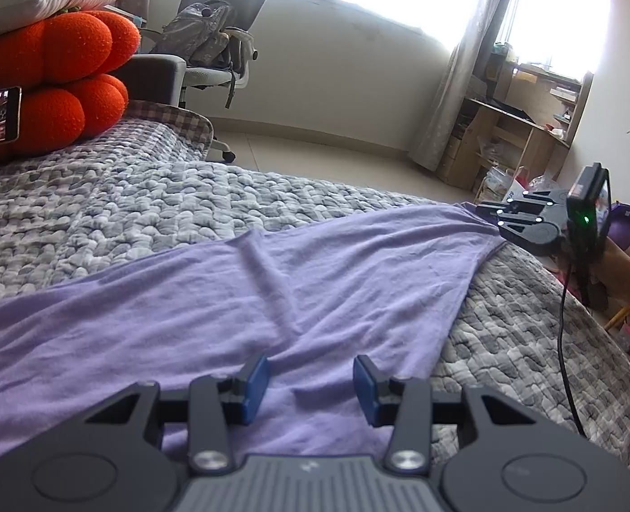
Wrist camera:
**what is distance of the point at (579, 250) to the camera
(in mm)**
288 millimetres

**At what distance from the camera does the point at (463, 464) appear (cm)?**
5.7 centimetres

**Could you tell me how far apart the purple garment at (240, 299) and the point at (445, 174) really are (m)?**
2.456 metres

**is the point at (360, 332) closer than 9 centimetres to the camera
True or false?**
false

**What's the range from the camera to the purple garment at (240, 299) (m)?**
0.196 metres

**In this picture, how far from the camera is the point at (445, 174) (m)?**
2.338 metres

